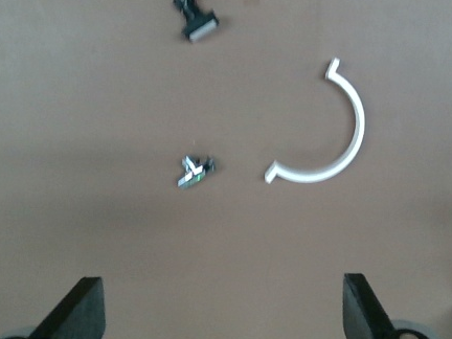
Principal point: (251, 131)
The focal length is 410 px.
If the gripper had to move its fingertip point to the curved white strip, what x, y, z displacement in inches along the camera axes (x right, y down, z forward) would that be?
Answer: [2.1, -0.2, 16.2]
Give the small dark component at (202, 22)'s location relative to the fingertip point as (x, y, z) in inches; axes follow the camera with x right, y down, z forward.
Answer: [-2.2, -8.2, 14.9]
